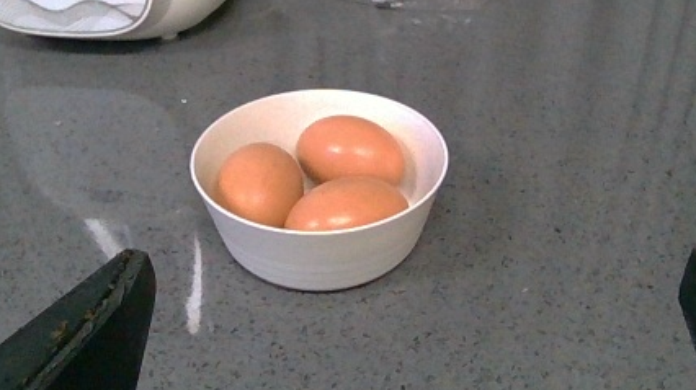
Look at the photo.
Q1. What side-to-side motion aligns the claw with the round white bowl @ (321, 252) (centimetres)? Just the number. Positive means right.
A1. -2.1

Q2. Could you estimate how far the round white bowl @ (321, 252) is from the camera (centimetres)? Just the number.
A2. 26.1

